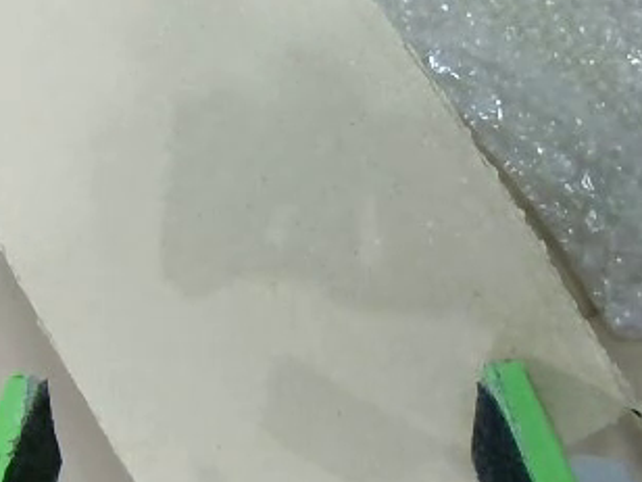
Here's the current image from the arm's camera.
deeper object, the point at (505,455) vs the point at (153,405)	The point at (153,405)
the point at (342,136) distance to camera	14.5 centimetres
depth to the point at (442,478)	15.4 centimetres
